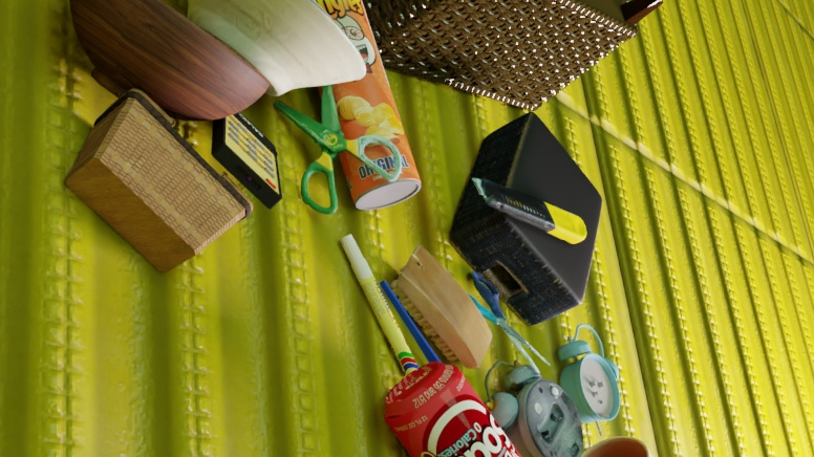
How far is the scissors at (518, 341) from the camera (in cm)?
94.3
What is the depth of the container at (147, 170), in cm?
65.8
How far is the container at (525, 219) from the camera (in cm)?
102.4
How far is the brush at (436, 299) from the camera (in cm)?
87.5
